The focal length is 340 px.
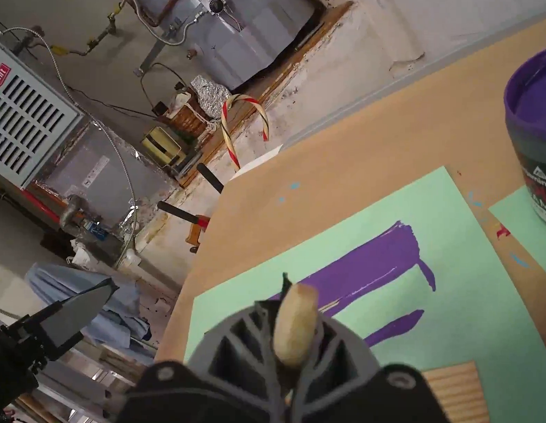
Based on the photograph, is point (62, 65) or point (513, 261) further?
point (62, 65)

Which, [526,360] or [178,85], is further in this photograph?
[178,85]

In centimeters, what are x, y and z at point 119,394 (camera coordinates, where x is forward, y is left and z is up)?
(105.4, 51.6, -61.4)

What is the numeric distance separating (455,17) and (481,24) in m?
0.109

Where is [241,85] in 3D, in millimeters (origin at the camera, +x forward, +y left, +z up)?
(1621, 156, 620)

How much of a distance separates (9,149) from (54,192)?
0.284 m

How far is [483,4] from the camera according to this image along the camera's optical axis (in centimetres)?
104.6

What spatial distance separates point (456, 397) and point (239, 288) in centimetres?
21.6

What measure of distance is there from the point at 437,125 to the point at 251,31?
1298 millimetres

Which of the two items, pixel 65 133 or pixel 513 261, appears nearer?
pixel 513 261

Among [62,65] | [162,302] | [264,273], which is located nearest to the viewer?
[264,273]

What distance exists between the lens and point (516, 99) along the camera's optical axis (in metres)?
0.154

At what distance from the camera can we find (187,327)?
0.347 metres

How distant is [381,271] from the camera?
0.228 meters

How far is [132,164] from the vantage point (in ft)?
4.621

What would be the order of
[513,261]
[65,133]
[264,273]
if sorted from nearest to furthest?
[513,261]
[264,273]
[65,133]

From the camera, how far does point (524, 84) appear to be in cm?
15.4

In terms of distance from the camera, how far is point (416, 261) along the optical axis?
21.5cm

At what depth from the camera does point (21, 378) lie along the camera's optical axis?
24.5cm

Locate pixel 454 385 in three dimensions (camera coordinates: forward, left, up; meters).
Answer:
(0.154, -0.091, -0.087)

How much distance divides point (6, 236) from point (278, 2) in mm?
1523

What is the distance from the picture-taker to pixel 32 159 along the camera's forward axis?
3.622 feet

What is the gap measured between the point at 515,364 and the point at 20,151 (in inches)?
54.95
